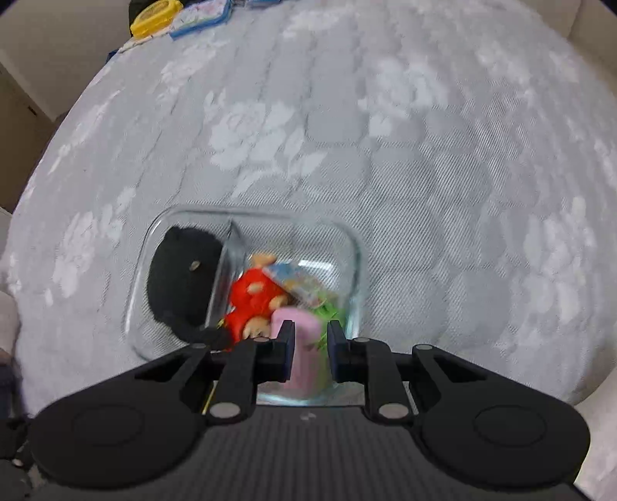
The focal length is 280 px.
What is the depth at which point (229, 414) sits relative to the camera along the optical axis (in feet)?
0.180

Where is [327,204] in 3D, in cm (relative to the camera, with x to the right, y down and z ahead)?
(1.8, -5.4, 27.6)

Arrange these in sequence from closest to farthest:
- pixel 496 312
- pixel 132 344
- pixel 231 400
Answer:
pixel 231 400, pixel 496 312, pixel 132 344

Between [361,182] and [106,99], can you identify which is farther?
[106,99]

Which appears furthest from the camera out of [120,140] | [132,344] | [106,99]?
[106,99]

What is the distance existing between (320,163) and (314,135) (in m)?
0.044

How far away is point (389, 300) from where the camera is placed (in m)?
0.238

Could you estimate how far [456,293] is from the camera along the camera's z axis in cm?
23.2

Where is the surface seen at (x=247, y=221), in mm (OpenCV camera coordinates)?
(-61, -38, 281)

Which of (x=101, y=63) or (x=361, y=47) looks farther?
(x=101, y=63)

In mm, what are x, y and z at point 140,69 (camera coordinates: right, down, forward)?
(-369, -417, 446)

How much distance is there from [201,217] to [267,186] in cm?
9.2

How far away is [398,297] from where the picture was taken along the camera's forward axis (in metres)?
0.237

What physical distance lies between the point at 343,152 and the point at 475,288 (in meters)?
0.194

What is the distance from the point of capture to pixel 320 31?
40.4cm

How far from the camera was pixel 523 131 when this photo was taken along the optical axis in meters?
0.283

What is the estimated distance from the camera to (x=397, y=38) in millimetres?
375

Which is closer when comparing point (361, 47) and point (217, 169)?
point (217, 169)

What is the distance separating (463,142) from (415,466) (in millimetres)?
343

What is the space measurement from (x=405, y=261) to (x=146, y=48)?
77.6 cm

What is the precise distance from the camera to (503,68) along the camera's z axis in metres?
0.334

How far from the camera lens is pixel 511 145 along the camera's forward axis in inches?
10.93

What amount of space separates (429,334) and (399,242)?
0.286 feet
